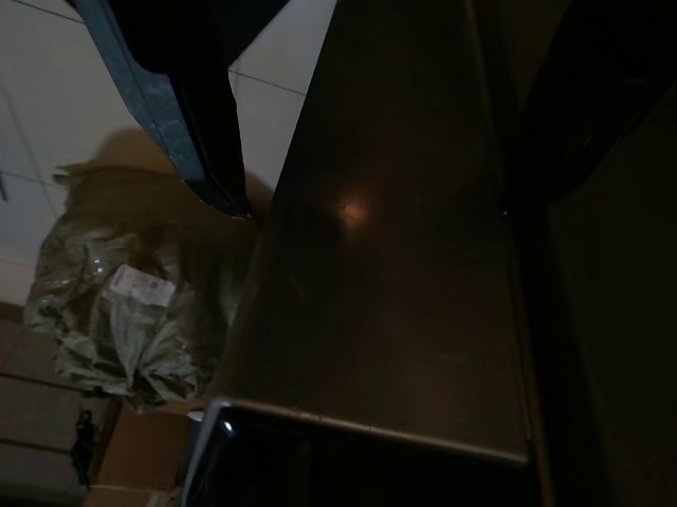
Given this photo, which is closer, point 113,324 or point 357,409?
point 357,409

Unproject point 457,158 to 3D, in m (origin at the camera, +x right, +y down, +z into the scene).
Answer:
(0.030, -0.026, 0.109)

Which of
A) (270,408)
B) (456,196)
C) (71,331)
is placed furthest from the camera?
(71,331)

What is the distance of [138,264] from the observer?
0.887 metres

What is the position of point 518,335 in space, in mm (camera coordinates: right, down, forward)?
(36, 15, 84)

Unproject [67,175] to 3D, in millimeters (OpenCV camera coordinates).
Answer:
(-744, -231, 1127)

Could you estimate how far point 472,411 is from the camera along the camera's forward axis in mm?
76

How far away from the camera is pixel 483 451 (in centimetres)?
7.2

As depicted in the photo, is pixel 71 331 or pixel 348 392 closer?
pixel 348 392

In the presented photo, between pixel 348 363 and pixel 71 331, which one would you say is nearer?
pixel 348 363

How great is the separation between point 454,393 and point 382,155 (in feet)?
0.198

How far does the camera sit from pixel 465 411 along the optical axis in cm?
7.5

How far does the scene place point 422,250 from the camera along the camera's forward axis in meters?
0.092

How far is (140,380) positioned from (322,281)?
42.76 inches

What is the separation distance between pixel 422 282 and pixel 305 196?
0.034 metres

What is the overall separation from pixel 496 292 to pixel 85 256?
100.1 cm

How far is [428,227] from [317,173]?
3.0 cm

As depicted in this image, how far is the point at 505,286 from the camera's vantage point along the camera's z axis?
0.090m

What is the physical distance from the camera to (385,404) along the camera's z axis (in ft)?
0.245

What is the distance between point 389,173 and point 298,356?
5.1cm

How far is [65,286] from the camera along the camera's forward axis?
0.903 meters

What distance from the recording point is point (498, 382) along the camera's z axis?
0.078 m

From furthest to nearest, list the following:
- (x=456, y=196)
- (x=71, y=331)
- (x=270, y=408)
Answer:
(x=71, y=331), (x=456, y=196), (x=270, y=408)
